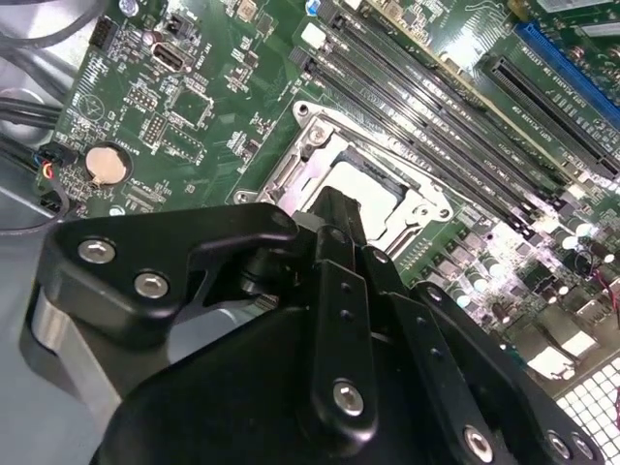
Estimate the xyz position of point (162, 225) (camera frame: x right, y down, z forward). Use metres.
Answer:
(-0.033, -0.001, 0.086)

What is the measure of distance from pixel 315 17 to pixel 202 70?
5.7 cm

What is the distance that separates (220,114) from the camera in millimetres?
190

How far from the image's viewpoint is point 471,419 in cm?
6.9

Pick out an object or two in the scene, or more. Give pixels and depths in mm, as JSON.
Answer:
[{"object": "cpu", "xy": [360, 190], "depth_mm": 198}]

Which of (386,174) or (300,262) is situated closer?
(300,262)

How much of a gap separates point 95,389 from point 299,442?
0.04 meters

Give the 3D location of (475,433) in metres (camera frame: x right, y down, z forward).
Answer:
(0.029, 0.036, 0.067)

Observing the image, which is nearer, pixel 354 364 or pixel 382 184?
pixel 354 364

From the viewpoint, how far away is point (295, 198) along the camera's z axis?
0.20m

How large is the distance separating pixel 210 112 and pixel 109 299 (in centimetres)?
14.4

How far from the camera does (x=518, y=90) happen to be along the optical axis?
0.18m

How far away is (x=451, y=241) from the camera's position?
220 mm

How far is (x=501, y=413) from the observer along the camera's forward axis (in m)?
0.09

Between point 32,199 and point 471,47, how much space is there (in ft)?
0.77

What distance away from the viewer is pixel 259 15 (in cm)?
17.1

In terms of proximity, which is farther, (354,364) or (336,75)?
(336,75)

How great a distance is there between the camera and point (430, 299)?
4.46 inches
